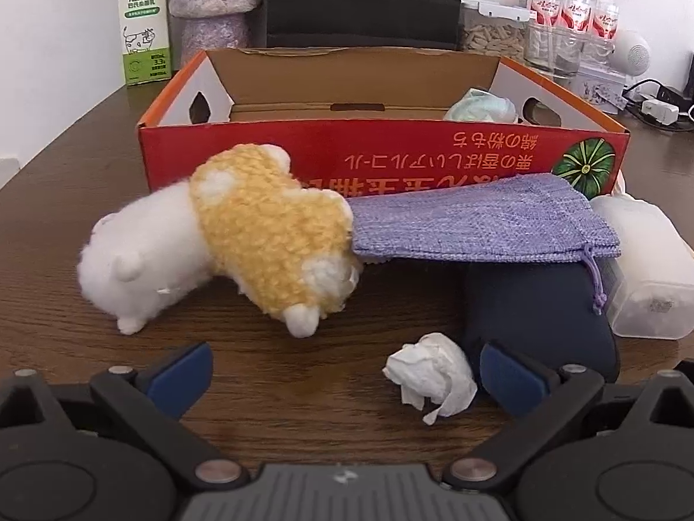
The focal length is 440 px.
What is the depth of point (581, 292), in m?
0.177
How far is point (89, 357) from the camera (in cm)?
17.5
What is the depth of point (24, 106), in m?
0.646
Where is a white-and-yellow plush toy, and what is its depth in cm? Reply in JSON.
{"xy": [241, 221], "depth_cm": 17.7}
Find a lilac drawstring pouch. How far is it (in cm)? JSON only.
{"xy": [524, 218], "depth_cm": 20.8}
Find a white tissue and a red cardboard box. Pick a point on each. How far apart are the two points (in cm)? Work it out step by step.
White tissue: at (433, 368), depth ≈ 15.4 cm
Red cardboard box: at (342, 120), depth ≈ 22.8 cm
Difference in the image plane ≈ 11.6 cm
Depth difference = 22.8 - 15.4 = 7.4 cm
Distance = √(difference in the image plane² + depth difference²) = √(11.6² + 7.4²) = 13.8 cm
